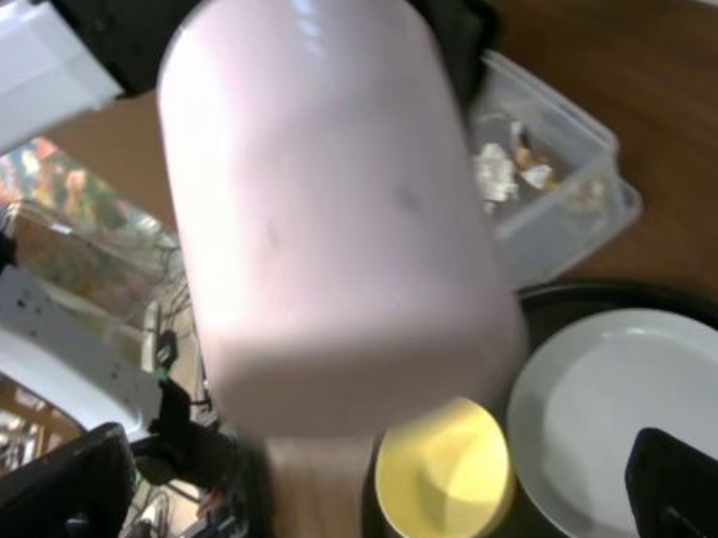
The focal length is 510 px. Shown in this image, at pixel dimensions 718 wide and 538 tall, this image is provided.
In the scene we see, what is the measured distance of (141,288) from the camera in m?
2.562

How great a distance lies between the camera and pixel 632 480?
92 mm

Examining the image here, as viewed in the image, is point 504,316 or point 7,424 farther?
point 7,424

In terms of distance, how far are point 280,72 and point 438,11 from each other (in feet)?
0.323

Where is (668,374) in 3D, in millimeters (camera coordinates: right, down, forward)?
(240, 82, 385)

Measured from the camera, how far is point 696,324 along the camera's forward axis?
14.82 inches

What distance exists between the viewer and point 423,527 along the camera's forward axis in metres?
0.414

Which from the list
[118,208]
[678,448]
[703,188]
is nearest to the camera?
[678,448]

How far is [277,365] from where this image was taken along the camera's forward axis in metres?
0.093

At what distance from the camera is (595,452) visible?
0.388 meters

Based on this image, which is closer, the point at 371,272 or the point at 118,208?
the point at 371,272

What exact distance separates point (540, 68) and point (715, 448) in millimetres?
540

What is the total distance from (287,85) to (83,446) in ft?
0.232

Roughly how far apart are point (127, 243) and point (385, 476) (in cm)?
240.4

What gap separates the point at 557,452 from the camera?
1.329 ft

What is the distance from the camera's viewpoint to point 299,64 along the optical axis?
3.80 inches

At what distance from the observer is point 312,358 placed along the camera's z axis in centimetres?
9.0

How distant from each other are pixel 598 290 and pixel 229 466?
43.5 cm

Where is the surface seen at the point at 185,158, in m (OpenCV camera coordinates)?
(-0.035, -0.022, 0.102)

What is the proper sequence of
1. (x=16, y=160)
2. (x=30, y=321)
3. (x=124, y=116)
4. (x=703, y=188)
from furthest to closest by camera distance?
(x=16, y=160), (x=124, y=116), (x=703, y=188), (x=30, y=321)

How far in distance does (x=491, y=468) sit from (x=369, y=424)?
1.248 ft

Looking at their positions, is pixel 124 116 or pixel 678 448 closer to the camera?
pixel 678 448

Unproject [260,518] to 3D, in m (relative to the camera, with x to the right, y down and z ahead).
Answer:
(-0.105, 0.266, 0.545)
